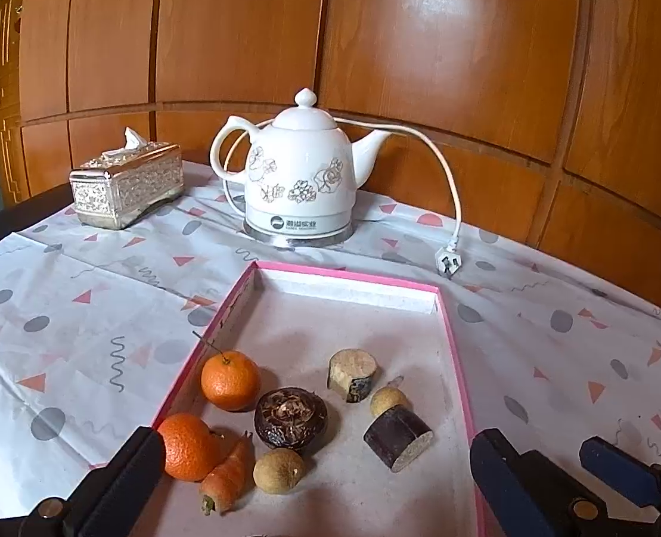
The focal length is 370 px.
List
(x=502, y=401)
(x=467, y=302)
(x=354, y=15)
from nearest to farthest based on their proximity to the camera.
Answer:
(x=502, y=401) < (x=467, y=302) < (x=354, y=15)

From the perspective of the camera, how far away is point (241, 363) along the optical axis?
0.224 metres

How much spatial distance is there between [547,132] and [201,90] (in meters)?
0.595

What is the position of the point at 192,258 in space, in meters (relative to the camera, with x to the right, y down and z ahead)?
(-0.162, -0.014, 0.412)

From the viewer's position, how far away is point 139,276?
0.371 meters

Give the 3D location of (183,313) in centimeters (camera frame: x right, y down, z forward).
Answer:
(-13.7, 4.0, 32.0)

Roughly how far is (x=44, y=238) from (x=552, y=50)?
0.802m

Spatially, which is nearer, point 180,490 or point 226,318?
point 180,490

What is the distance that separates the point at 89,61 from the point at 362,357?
37.76 inches

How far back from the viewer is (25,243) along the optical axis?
1.400 feet

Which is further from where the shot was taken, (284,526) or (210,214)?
(210,214)

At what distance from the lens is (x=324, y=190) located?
43.5 centimetres

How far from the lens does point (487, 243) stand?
50.0cm

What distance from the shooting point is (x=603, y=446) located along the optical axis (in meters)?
0.128

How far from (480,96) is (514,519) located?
52.9 centimetres

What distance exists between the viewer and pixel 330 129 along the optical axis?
17.10 inches

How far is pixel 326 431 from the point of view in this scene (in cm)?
22.1

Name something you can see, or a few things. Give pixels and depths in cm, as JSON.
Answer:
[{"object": "tissue box", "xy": [127, 192], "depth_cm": 47.6}, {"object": "white kettle", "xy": [300, 174], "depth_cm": 42.1}, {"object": "pink-rimmed tray", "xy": [255, 279], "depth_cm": 35.8}, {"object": "small carrot", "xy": [226, 475], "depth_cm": 16.6}]
